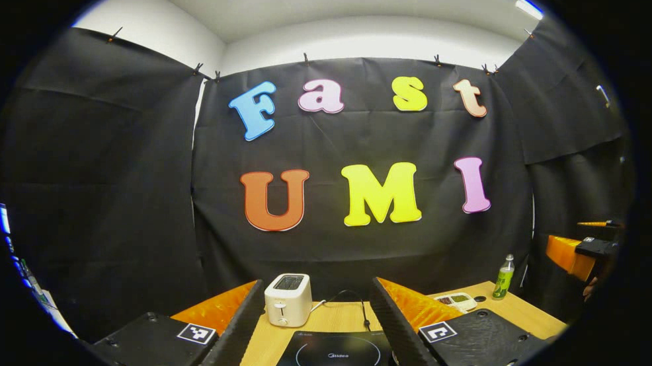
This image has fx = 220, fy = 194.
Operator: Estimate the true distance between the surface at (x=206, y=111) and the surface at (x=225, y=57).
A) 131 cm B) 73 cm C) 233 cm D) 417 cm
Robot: A) 131 cm
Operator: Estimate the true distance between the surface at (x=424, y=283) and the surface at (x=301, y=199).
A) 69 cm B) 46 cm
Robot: A) 69 cm
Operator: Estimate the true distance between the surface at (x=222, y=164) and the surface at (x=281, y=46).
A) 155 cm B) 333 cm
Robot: A) 155 cm
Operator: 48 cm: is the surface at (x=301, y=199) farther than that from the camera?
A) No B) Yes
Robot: B) Yes
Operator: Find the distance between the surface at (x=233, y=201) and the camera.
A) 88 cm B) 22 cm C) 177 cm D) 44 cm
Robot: A) 88 cm
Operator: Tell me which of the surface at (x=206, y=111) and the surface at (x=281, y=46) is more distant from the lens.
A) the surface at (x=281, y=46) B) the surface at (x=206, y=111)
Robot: A) the surface at (x=281, y=46)
